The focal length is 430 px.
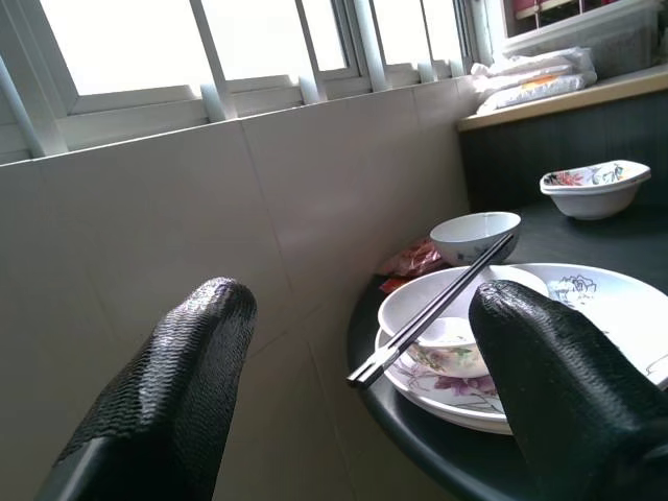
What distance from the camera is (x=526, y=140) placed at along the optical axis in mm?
805

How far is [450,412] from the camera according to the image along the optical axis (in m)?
0.28

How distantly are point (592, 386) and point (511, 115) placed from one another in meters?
0.84

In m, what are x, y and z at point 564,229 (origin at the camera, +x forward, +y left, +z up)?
(0.603, -0.326, 0.031)

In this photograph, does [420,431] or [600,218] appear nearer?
[420,431]

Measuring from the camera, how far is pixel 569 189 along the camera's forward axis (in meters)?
0.58

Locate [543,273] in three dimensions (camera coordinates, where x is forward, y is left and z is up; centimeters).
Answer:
(41.1, -20.1, -2.2)

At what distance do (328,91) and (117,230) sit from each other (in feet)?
1.53

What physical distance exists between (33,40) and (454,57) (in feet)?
2.99

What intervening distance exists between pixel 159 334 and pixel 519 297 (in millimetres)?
69

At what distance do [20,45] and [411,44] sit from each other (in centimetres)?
76.0

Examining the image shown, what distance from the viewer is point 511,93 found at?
2.797 feet

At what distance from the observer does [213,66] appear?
48.9 centimetres

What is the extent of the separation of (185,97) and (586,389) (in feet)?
1.73

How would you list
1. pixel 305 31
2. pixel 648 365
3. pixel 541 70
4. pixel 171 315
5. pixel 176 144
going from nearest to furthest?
pixel 171 315, pixel 648 365, pixel 176 144, pixel 305 31, pixel 541 70

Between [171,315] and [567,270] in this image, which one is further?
[567,270]

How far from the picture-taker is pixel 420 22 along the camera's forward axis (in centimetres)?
89.4

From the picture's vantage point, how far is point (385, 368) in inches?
11.35

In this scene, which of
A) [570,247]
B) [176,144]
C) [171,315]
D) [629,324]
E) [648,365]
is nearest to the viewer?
[171,315]

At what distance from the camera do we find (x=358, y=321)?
509 millimetres

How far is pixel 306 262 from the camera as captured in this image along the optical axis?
521 millimetres

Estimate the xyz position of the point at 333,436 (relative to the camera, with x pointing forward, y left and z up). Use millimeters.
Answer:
(559, 3, -245)

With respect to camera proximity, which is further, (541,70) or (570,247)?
(541,70)
